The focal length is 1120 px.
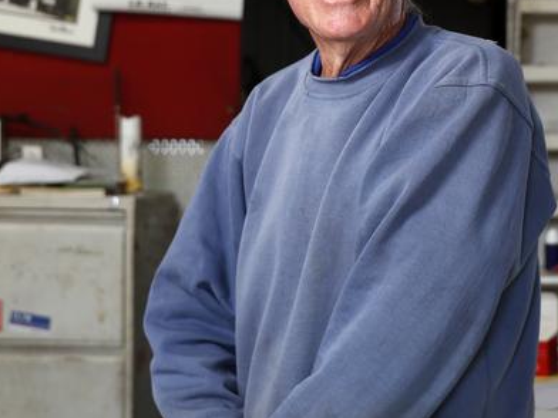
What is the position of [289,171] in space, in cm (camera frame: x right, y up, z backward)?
(1, 5, -155)

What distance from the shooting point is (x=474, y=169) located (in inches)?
52.6

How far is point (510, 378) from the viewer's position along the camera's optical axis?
1444 millimetres

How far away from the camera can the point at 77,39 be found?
430 centimetres

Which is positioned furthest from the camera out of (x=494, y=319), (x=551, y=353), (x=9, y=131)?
(x=9, y=131)

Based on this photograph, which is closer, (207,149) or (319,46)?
(319,46)

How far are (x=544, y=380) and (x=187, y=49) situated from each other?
2131 millimetres

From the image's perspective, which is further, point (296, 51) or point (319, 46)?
point (296, 51)

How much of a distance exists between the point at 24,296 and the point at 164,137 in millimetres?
1007

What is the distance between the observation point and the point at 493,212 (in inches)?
52.6

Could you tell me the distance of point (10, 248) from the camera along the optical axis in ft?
11.7

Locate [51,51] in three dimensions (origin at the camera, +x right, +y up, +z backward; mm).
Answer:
(-874, 605, -4299)

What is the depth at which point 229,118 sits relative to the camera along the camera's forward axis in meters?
4.36

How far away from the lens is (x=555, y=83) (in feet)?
13.6

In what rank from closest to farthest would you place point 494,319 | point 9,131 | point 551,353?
point 494,319 < point 551,353 < point 9,131

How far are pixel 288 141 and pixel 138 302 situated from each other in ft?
7.08

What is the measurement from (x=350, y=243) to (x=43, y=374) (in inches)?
92.7

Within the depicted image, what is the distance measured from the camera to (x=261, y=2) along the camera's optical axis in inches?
178

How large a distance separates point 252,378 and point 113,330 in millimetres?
2091

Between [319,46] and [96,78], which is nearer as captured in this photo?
[319,46]

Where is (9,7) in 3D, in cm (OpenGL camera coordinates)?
(-104, 77, -429)

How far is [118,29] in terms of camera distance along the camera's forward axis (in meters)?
4.34

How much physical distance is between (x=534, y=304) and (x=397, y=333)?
29 centimetres
